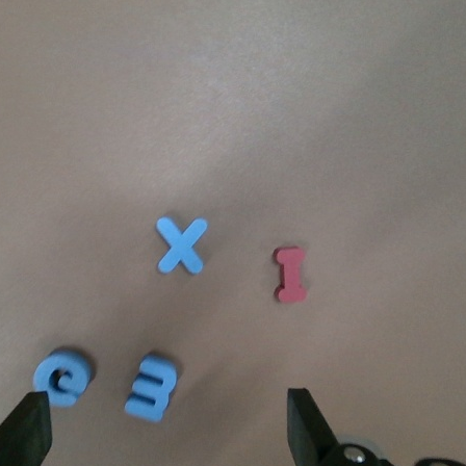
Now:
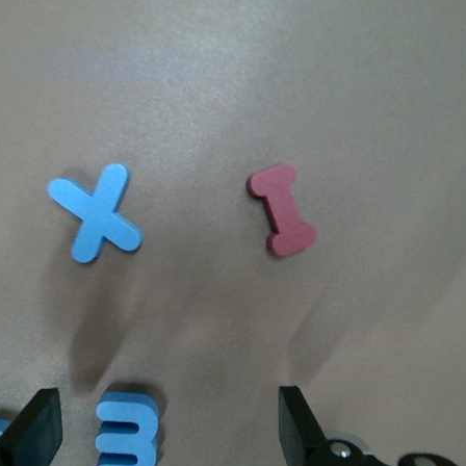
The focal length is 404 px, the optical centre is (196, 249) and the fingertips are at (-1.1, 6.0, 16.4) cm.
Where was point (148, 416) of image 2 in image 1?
[171, 377]
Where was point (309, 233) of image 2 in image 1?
[302, 293]
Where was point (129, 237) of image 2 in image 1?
[195, 265]
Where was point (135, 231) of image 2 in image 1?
[201, 262]
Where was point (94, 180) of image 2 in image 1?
[185, 225]
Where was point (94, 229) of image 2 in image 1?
[176, 254]
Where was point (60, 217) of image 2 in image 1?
[157, 241]
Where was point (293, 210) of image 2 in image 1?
[297, 277]
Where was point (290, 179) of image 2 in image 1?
[301, 258]
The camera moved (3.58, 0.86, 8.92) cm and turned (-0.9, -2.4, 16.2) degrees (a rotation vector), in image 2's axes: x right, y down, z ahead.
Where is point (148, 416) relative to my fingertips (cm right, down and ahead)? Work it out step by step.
Same point in image 1: (171, 377)
Lens distortion: small
Without the rotation = (171, 377) rotated by (0.9, 2.4, -16.2) degrees = (223, 370)
Disparity in x = 223 − 148 = 75 px
Pixels from centre = 223 − 196 = 27 px
Depth = (focal length × move right − pixels from centre × move ahead) ÷ disparity = (404 × 3.58 − 27 × 8.92) ÷ 75 = (1446.32 − 240.84) ÷ 75 = 1205.48 ÷ 75 = 16.1 cm
Right of the camera = (x − centre x) × depth ÷ focal length = (148 − 196) × 16.1 ÷ 404 = -1.9 cm
Down from the camera = (y − centre y) × depth ÷ focal length = (416 − 249) × 16.1 ÷ 404 = 6.7 cm
From the fingertips = (right, down, depth) − fingertips = (-1.9, 6.7, 16.1) − (-1.1, 6.0, 16.4) = (-0.8, 0.7, -0.3) cm
Would closing now pinch that exact spot? yes
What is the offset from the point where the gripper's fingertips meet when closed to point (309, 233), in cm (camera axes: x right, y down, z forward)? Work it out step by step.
Same point in image 1: (302, 293)
Lens distortion: small
Without the rotation = (302, 293) rotated by (0.9, 2.4, -16.2) degrees = (327, 253)
Disparity in y = 253 − 233 = 20 px
Pixels from centre = 253 − 249 = 4 px
Depth = (focal length × move down − pixels from centre × move ahead) ÷ disparity = (404 × 0.86 − 4 × 8.92) ÷ 20 = (347.44 − 35.68) ÷ 20 = 311.76 ÷ 20 = 15.6 cm
Right of the camera = (x − centre x) × depth ÷ focal length = (309 − 196) × 15.6 ÷ 404 = 4.4 cm
Down from the camera = (y − centre y) × depth ÷ focal length = (233 − 249) × 15.6 ÷ 404 = -0.6 cm
From the fingertips = (right, down, depth) − fingertips = (4.4, -0.6, 15.6) − (-1.1, 6.0, 16.4) = (5.5, -6.6, -0.8) cm
Would closing now pinch that exact spot? no
